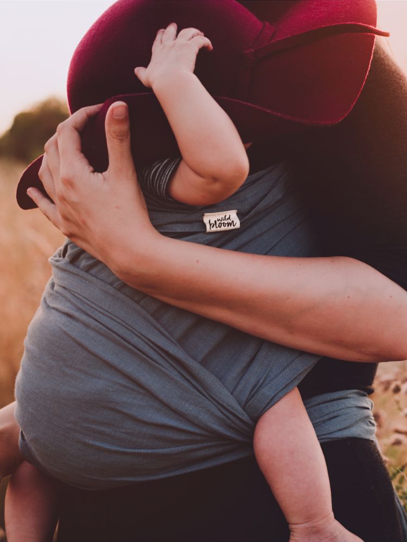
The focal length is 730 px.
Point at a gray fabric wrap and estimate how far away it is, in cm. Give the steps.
Pixel: (164, 360)
Endpoints: (20, 447), (316, 255)
Size in the image = sqrt((316 - 20)^2 + (447 - 255)^2) = 353 px
Physical size ≈ 35.0 cm
Depth = focal length * physical size / size in the image = 730 * 35.0 / 353 = 72.4 cm
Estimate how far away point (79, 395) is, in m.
0.717
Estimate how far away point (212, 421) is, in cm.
71.3
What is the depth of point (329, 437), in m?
0.750
